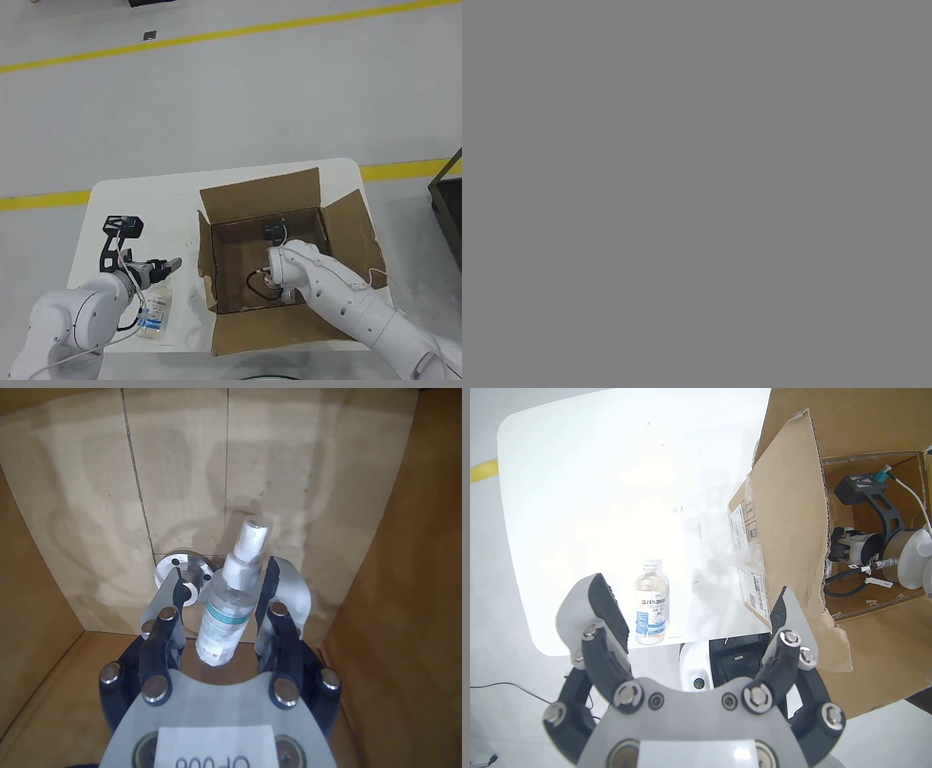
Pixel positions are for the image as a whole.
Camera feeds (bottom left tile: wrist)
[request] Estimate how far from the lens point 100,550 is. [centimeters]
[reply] Somewhere near 16 cm.
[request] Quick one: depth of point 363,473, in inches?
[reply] Point 363,473 sits about 4 in away.
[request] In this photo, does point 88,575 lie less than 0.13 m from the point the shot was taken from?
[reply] No.
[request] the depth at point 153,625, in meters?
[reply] Depth: 0.09 m.
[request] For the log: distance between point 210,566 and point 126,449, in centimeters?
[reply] Roughly 11 cm.
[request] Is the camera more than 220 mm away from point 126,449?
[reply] No.
